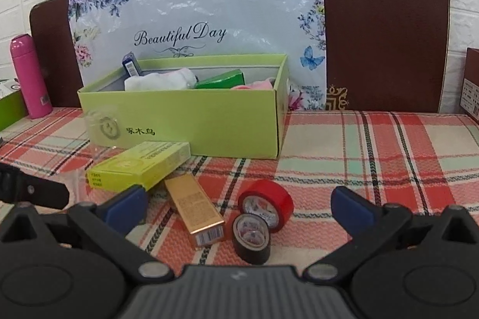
With the red tape roll as the reference, the plaid cloth @ [425, 162] lies to the right in the picture.
Relative to the green box @ [220, 122], the plaid cloth @ [425, 162] is on the right in the image.
Toward the green box @ [220, 122], the red tape roll must move in the image in this vertical direction: up.
